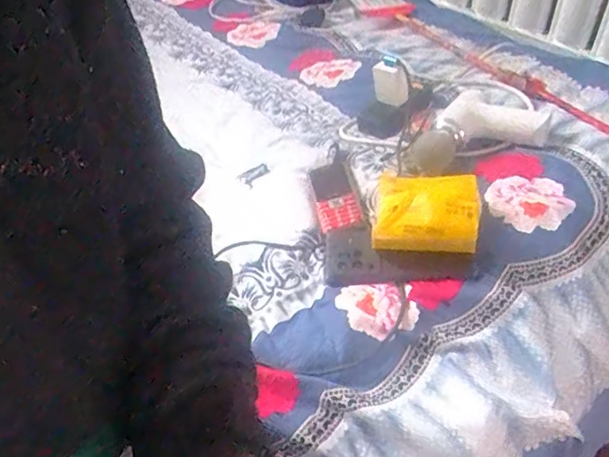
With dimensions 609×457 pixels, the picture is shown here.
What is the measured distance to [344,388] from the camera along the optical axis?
0.545 metres

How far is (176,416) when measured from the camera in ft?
1.112

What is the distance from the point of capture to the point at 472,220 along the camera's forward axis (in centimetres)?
60.4

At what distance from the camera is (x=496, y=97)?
2.675 feet

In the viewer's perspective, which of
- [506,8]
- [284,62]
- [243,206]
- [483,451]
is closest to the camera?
[483,451]

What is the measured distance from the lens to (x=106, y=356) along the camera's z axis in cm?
33.1

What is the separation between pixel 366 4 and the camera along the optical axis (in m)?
1.058

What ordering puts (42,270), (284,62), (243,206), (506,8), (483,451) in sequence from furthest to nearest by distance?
(506,8)
(284,62)
(243,206)
(483,451)
(42,270)

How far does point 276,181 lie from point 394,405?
0.352m

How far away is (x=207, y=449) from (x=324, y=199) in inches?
16.63

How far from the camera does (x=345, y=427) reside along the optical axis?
0.526 metres

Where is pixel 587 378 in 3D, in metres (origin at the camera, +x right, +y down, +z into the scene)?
(0.292, 0.155, 0.583)

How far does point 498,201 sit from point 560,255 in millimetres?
91

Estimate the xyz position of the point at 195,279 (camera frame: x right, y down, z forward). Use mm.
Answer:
(-68, 32, 359)

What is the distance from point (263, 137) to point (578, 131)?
0.427 metres

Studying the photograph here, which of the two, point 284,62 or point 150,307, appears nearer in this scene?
point 150,307

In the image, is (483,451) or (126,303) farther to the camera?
(483,451)

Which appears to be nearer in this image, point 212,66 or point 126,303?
point 126,303

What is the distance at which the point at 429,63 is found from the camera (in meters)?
0.919

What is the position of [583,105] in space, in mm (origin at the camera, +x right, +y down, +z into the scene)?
(380, -168, 791)

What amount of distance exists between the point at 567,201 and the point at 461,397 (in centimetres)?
26.4

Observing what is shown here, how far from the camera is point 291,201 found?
73.2cm

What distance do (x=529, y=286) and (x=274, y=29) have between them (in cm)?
67.3
